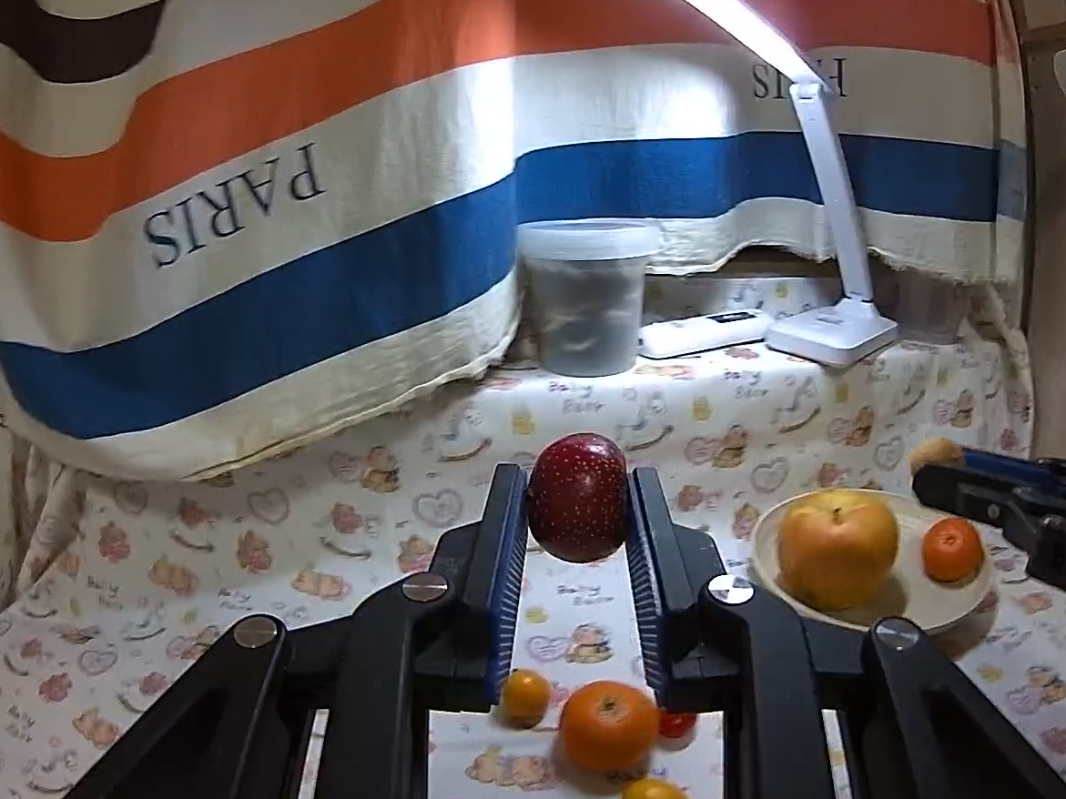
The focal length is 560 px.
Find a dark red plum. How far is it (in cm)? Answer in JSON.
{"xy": [578, 498], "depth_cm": 11.0}
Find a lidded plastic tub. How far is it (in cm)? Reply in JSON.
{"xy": [586, 300], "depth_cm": 39.1}
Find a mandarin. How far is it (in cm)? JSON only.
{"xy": [950, 546], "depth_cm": 32.0}
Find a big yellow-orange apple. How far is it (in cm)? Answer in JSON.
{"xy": [837, 546], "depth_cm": 29.9}
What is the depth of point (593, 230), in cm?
37.0
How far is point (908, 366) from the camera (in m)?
0.441
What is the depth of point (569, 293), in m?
0.390
